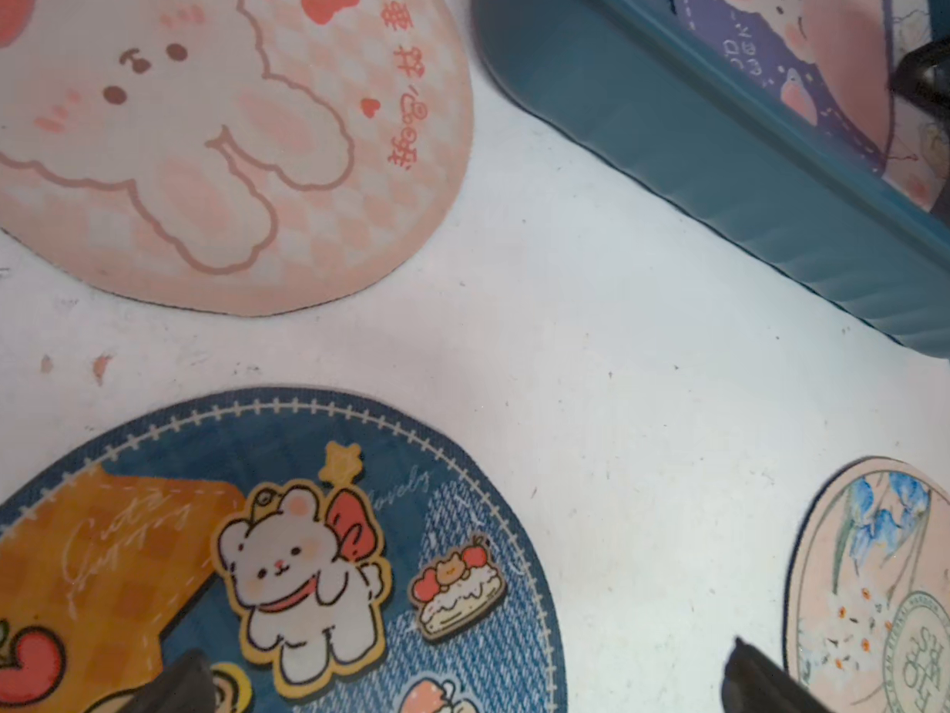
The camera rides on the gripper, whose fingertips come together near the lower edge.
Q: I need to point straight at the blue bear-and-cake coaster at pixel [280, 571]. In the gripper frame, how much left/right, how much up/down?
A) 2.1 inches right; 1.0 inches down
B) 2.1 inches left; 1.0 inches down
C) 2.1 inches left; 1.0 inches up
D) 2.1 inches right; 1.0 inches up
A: B
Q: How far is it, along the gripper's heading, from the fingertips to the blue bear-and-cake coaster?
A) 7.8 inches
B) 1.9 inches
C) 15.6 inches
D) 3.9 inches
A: B
